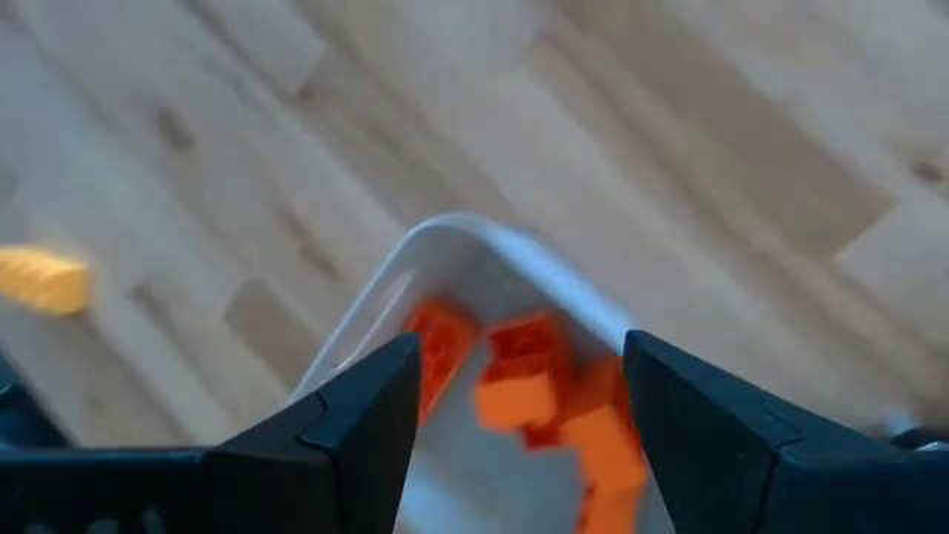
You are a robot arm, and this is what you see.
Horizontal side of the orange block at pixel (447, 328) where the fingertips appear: right
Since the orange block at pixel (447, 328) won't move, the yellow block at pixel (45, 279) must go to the right in the image to meet it.
